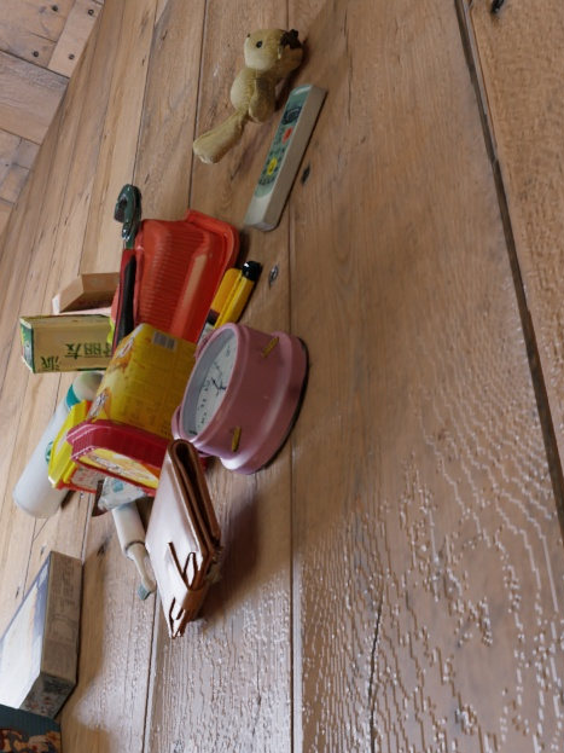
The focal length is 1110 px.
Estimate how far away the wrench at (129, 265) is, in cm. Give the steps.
Edges: (128, 184), (125, 337)
Physical size parallel to the image plane ≈ 15.6 cm
Size in pixels = sqrt((128 - 125)^2 + (337 - 184)^2) = 153 px
Depth = focal length * physical size / size in pixels = 1110 * 15.6 / 153 = 113.2 cm
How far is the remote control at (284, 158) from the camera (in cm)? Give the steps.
Edges: (310, 84), (257, 229)
Physical size parallel to the image plane ≈ 14.3 cm
Size in pixels = sqrt((310 - 257)^2 + (229 - 84)^2) = 154 px
Depth = focal length * physical size / size in pixels = 1110 * 14.3 / 154 = 103.1 cm
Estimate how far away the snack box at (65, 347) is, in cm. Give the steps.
Edges: (20, 345), (112, 339)
Physical size parallel to the image plane ≈ 11.7 cm
Size in pixels = sqrt((112 - 20)^2 + (345 - 339)^2) = 92 px
Depth = focal length * physical size / size in pixels = 1110 * 11.7 / 92 = 141.2 cm
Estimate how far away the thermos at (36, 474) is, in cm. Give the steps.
Edges: (100, 372), (27, 515)
Physical size parallel to the image plane ≈ 20.3 cm
Size in pixels = sqrt((100 - 27)^2 + (515 - 372)^2) = 161 px
Depth = focal length * physical size / size in pixels = 1110 * 20.3 / 161 = 140.0 cm
